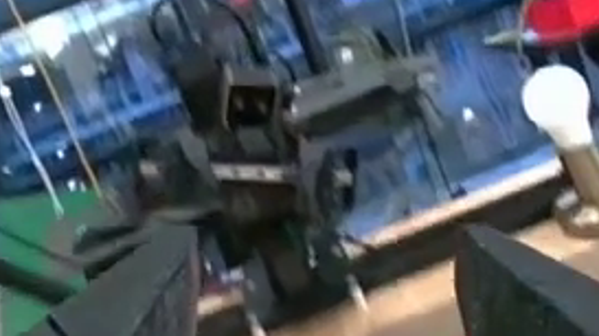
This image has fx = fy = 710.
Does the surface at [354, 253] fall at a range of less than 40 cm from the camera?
no
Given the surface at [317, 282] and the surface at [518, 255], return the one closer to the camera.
surface at [518, 255]
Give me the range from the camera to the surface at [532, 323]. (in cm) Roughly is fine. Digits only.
8
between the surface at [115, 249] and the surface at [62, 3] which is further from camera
surface at [62, 3]
